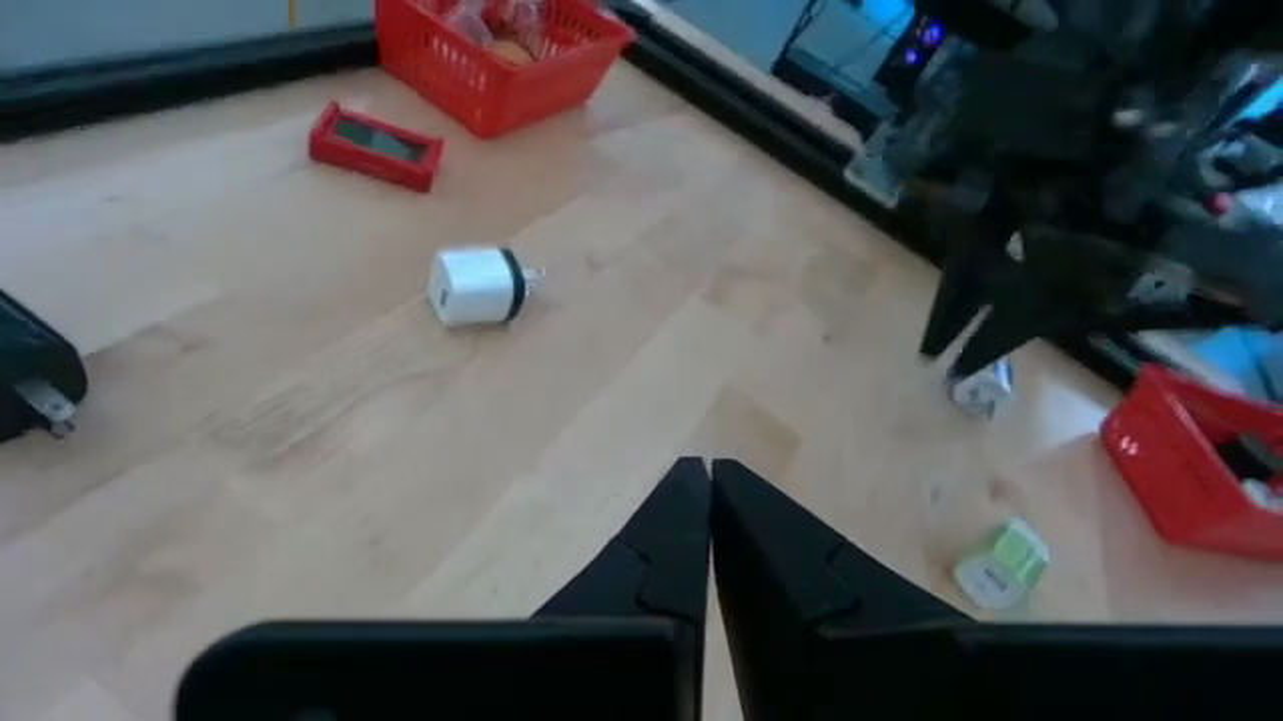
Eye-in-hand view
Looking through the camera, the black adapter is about 18.9 cm away.
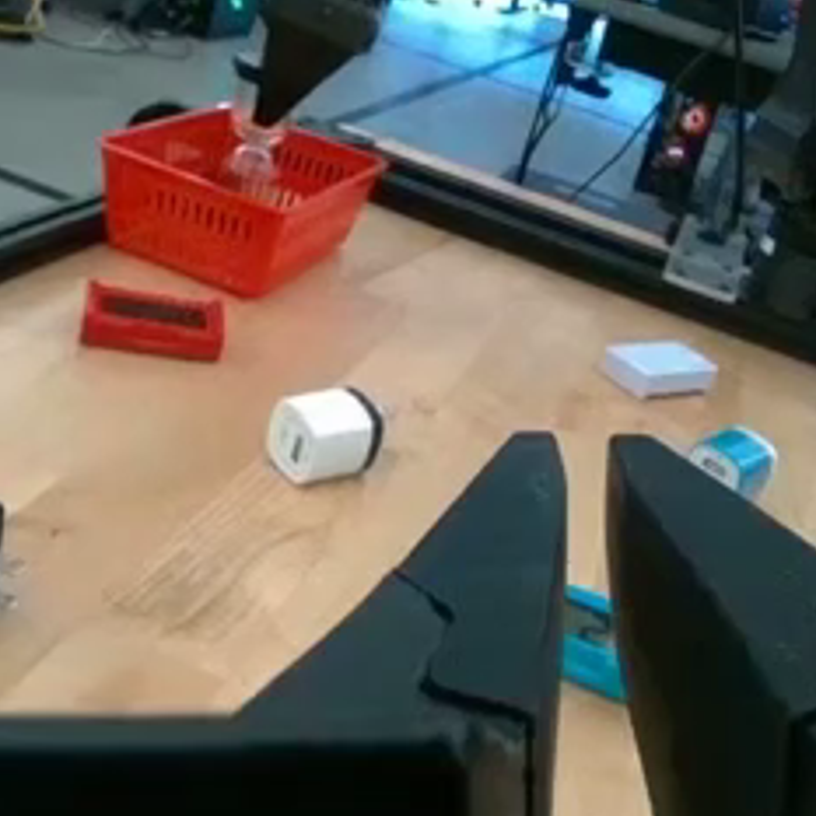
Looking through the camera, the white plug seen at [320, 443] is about 43.1 cm away.
